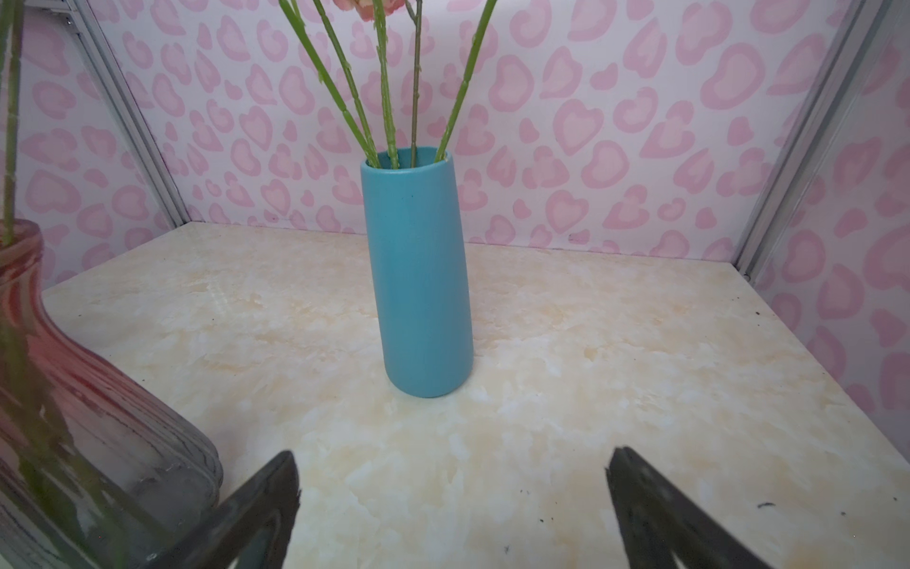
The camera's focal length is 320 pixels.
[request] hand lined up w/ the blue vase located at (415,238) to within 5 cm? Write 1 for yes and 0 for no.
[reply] 1
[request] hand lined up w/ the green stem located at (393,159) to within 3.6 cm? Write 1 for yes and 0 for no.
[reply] 0
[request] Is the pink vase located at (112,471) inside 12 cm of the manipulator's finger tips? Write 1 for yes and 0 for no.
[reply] 0
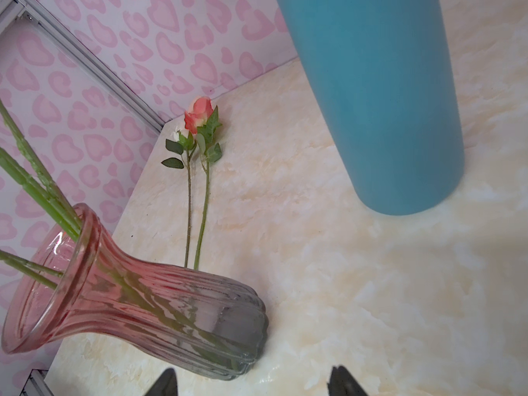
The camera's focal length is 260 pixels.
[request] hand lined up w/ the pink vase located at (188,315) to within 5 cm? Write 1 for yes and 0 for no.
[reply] 0
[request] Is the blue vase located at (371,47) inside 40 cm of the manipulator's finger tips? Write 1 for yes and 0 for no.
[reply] 1
